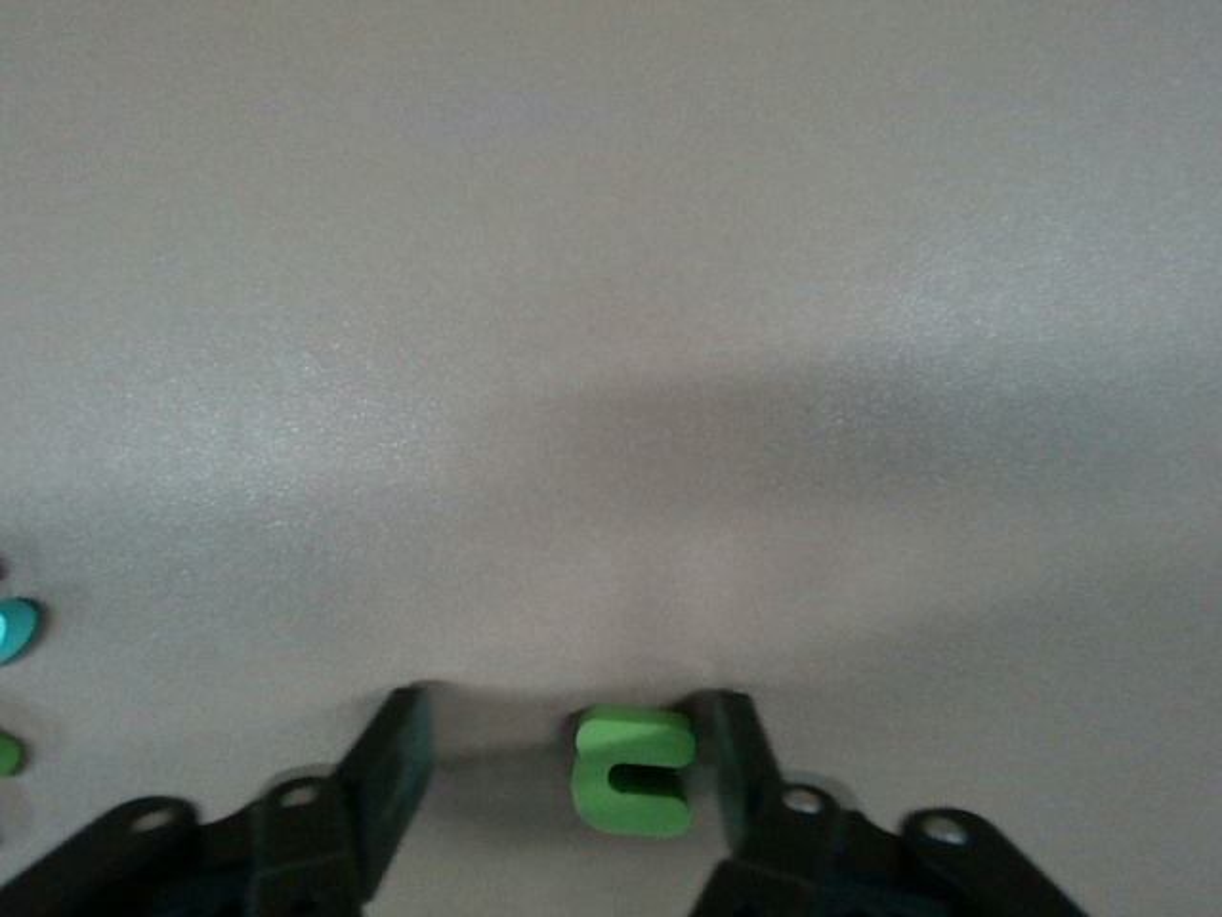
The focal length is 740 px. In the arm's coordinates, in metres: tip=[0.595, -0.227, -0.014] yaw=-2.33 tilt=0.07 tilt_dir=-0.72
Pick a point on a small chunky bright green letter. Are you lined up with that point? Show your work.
Small chunky bright green letter: at (632, 772)
Where the gripper would land: (570, 746)
Offset right in the image ≈ 0.013 m
Offset up in the image ≈ -0.001 m
Image right, in the arm's axes = (cos(yaw), sin(yaw)) = (cos(-2.33), sin(-2.33)) = (-0.688, -0.725)
Image up, in the arm's axes = (-sin(yaw), cos(yaw)) = (0.725, -0.688)
Move = offset right · image right + offset up · image up = 0.013 · (-0.688, -0.725) + (-0.001) · (0.725, -0.688) = (-0.010, -0.009) m
Target = tip + move = (0.595, -0.227) + (-0.010, -0.009) = (0.585, -0.236) m
Length of the move = √((-0.010)² + (-0.009)²) = 0.013 m
Lined up (within 0.02 m)? 0.013 < 0.02, so yes
